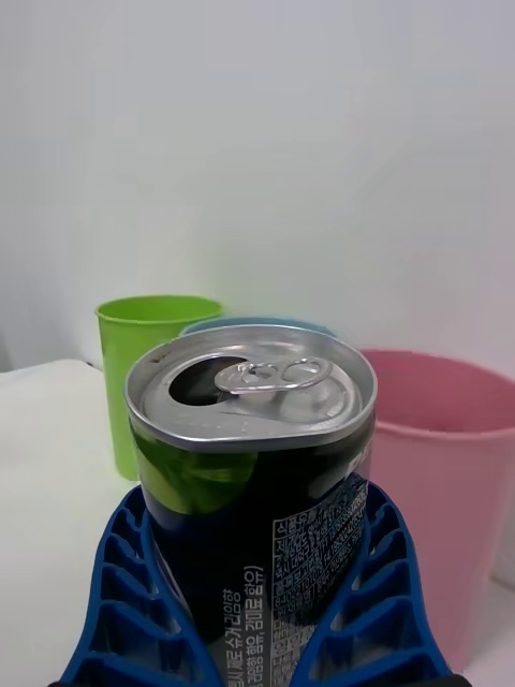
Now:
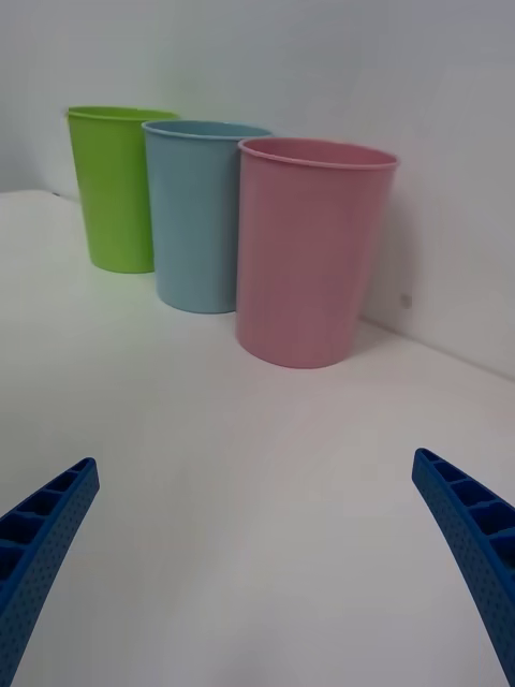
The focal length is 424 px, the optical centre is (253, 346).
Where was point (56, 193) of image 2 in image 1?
[90, 364]
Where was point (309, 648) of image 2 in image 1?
out of view
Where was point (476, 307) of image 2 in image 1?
out of view
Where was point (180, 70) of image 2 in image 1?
[224, 260]
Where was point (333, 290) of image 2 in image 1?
[453, 588]
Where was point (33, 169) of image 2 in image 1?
[70, 339]
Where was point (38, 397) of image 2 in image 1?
out of view
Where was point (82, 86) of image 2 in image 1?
[122, 269]
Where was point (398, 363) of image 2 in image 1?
out of view
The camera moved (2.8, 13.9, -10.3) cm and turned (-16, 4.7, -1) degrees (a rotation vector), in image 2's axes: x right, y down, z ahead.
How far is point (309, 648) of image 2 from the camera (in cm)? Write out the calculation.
Same point in image 1: out of view, so can't triangulate
Depth by eye ≈ 24.6 cm
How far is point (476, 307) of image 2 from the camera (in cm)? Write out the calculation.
Same point in image 1: out of view, so can't triangulate
Depth by eye ≈ 49.5 cm
